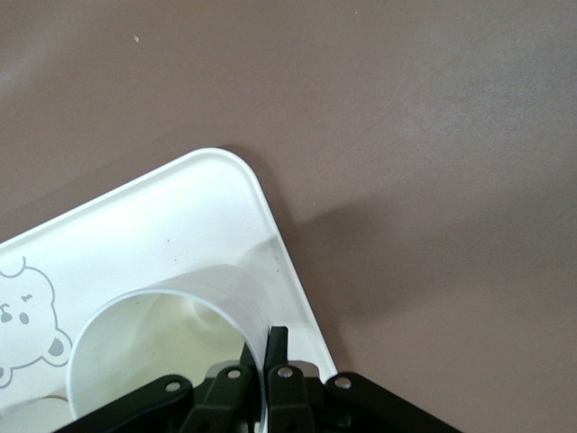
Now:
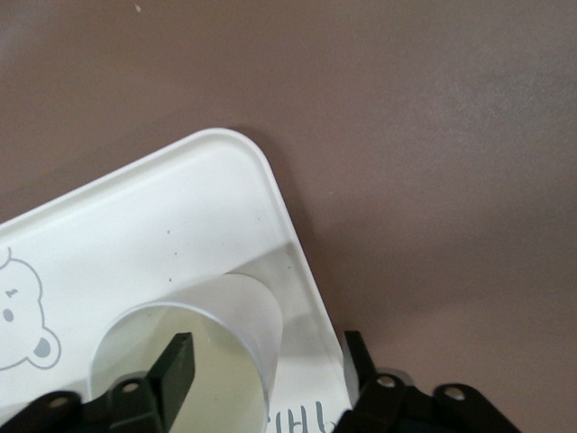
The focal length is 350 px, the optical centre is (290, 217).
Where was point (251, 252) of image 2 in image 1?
[243, 257]
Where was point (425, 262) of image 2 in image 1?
[397, 263]
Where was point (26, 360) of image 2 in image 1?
[41, 359]
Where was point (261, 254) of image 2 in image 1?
[251, 259]
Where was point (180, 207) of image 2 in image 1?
[178, 218]
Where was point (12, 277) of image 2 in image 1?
[26, 283]
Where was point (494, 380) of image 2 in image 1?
[461, 367]
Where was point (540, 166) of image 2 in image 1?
[496, 177]
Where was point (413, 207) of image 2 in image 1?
[386, 216]
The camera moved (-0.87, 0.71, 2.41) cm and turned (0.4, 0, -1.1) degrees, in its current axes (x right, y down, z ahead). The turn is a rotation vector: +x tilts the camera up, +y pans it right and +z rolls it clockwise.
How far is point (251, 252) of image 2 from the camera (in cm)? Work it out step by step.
In image 1: (243, 257)
Lens distortion: small
Without the rotation = (243, 257) rotated by (-0.4, 0, 1.1) degrees = (242, 259)
Disparity in x = 242 − 251 = -9 px, too small to triangulate
Depth ≈ 21.4 cm
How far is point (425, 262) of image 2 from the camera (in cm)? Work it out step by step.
In image 1: (397, 263)
Lens distortion: small
Without the rotation = (397, 263) rotated by (-0.4, 0, 1.1) degrees = (396, 268)
Disparity in x = 396 − 425 = -29 px
Pixels from centre = 396 − 290 = 106 px
Depth = (focal length × move right − pixels from centre × move ahead) / disparity = (350 × (-0.87) − 106 × 2.41) / (-29) = (-304.5 − 255.46) / (-29) = -559.96 / (-29) = 19.3 cm
